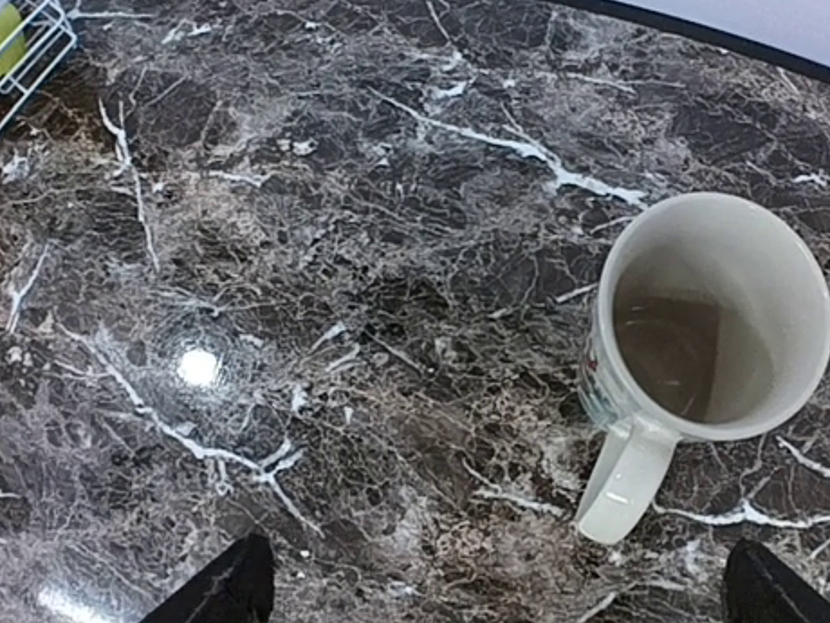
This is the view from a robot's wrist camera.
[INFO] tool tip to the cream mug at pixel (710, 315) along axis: 8.0 inches
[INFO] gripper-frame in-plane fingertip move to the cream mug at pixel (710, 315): 4.3 inches right and 2.7 inches down
